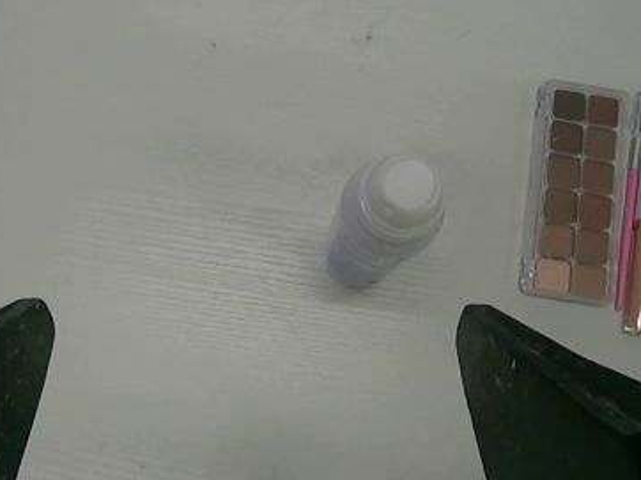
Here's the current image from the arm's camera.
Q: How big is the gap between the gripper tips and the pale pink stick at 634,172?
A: ~0.344 m
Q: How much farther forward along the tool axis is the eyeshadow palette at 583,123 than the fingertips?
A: ~0.236 m
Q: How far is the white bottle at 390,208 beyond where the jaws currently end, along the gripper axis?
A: ~0.085 m
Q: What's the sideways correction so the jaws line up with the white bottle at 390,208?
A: Right by 0.045 m
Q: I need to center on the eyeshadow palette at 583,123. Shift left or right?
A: Right
